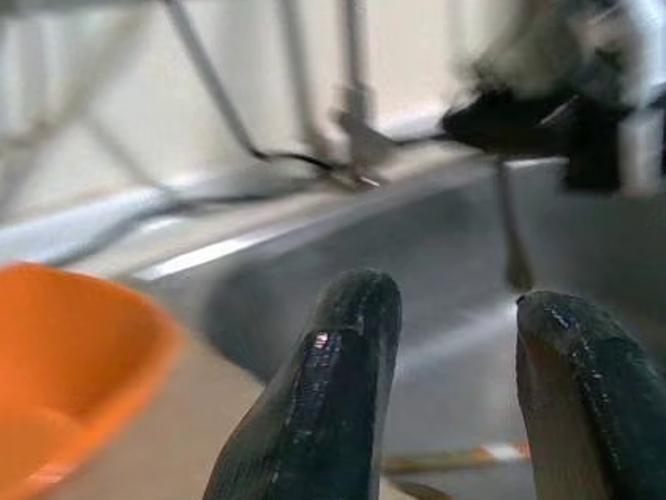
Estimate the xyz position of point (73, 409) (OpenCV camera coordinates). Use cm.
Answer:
(-12.9, 8.0, 33.3)

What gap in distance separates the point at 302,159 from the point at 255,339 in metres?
0.172

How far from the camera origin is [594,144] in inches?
11.71

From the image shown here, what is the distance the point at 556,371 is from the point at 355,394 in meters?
0.027

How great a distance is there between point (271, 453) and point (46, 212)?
1.583ft

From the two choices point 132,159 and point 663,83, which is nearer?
point 663,83

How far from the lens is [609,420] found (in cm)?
6.2

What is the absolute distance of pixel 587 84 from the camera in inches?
11.39

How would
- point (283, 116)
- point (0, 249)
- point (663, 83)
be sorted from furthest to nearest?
point (283, 116), point (0, 249), point (663, 83)

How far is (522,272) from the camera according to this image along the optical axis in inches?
25.66

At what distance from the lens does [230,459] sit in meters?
0.067

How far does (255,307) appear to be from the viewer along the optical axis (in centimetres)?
48.1

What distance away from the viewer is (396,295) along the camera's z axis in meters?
0.099

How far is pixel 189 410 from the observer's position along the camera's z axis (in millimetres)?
319

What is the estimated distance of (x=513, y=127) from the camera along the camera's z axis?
0.318 m

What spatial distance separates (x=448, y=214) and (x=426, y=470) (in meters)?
0.231

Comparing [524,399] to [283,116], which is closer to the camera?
[524,399]

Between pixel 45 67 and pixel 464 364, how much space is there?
42.8 cm

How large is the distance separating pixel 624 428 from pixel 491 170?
571 millimetres

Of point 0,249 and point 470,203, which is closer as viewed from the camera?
point 0,249

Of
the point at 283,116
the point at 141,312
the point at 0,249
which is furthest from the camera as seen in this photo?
the point at 283,116

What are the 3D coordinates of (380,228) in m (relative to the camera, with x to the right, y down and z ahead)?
(0.042, -0.018, 0.555)

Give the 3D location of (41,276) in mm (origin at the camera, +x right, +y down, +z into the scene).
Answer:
(-154, 14, 357)
